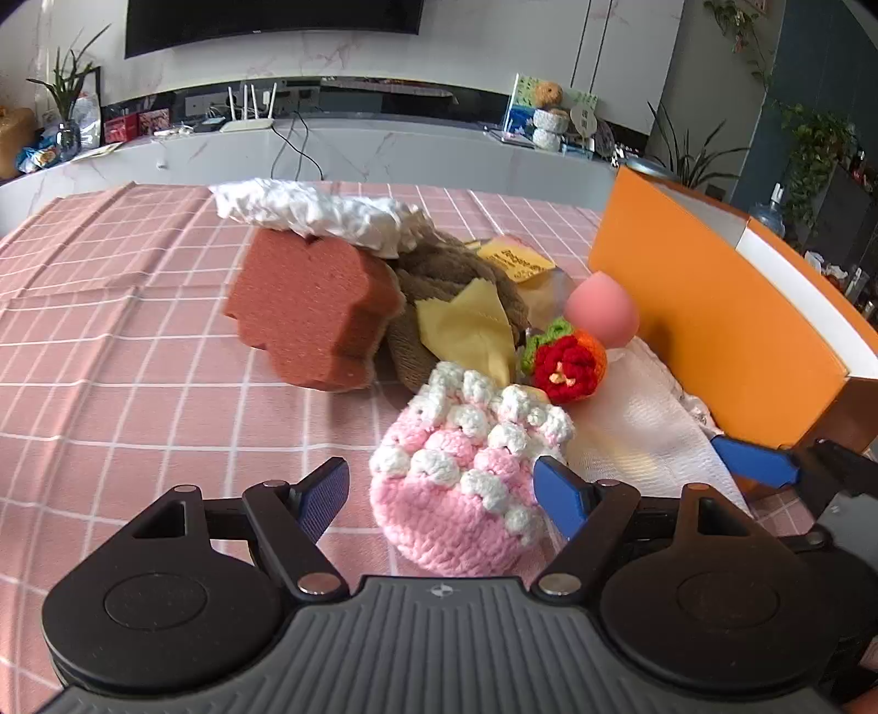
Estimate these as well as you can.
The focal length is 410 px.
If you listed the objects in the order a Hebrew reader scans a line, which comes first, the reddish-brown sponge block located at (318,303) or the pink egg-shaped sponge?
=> the pink egg-shaped sponge
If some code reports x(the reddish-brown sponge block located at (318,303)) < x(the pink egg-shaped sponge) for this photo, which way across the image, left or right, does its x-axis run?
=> right
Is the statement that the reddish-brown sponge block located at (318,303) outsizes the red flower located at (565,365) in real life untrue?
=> no
